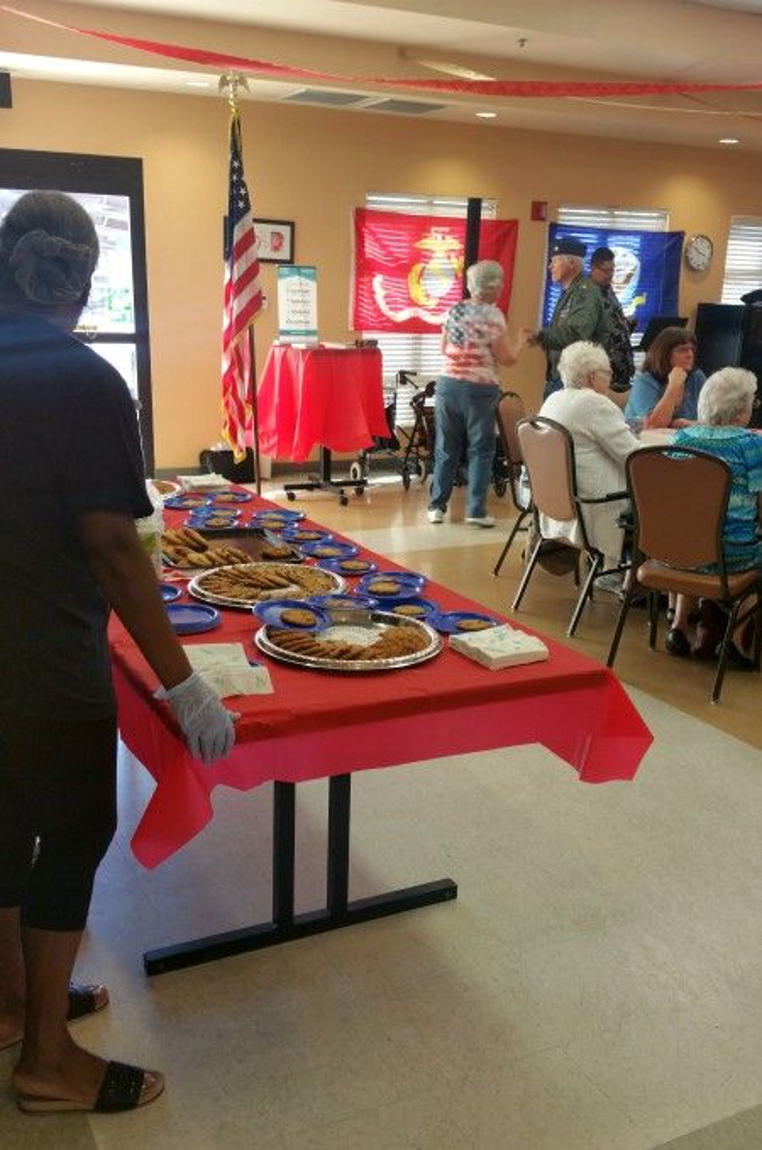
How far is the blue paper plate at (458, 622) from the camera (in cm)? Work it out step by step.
Edge pixels: (426, 621), (499, 621)
Actual size ≈ 14.7 cm
Size in pixels = 499 - 426 = 73 px
Focal length ≈ 980 px
Distance = focal length · actual size / size in pixels = 980 · 14.7 / 73 = 197.3 cm
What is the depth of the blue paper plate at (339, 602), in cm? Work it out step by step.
Edge pixels: (309, 602), (376, 603)
Actual size ≈ 14.1 cm
Size in pixels = √((376 - 309)² + (603 - 602)²) = 67 px
Distance = focal length · actual size / size in pixels = 980 · 14.1 / 67 = 206.2 cm
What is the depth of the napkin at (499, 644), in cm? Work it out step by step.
Edge pixels: (449, 638), (548, 656)
Actual size ≈ 18.5 cm
Size in pixels = √((548 - 449)² + (656 - 638)²) = 101 px
Distance = focal length · actual size / size in pixels = 980 · 18.5 / 101 = 179.5 cm
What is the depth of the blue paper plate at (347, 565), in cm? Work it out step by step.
Edge pixels: (320, 567), (376, 564)
Actual size ≈ 13.5 cm
Size in pixels = √((376 - 320)² + (567 - 564)²) = 56 px
Distance = focal length · actual size / size in pixels = 980 · 13.5 / 56 = 236.2 cm
